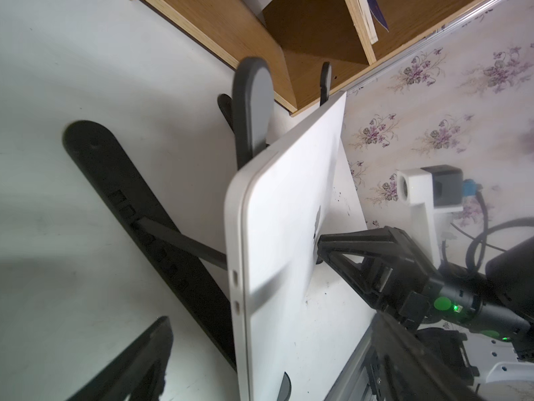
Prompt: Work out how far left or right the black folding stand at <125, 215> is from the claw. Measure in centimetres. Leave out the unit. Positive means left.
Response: +10.1

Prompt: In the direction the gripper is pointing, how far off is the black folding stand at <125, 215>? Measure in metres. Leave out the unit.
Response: 0.067

